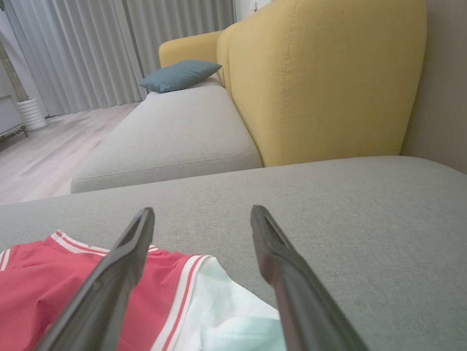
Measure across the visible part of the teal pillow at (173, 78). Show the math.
True size ≈ 51.8 cm
Edge pixels: (146, 88), (214, 63)
Apparent size = sqrt((214 - 146)^2 + (88 - 63)^2) = 72 px
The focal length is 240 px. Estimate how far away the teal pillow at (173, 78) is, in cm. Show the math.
Distance = focal length * true size / apparent size = 240 * 51.8 / 72 = 172.7 cm
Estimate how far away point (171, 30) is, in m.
3.221
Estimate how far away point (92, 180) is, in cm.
66.8
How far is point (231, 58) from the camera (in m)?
1.267
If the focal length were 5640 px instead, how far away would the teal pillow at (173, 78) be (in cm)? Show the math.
Distance = focal length * true size / apparent size = 5640 * 51.8 / 72 = 4057.7 cm
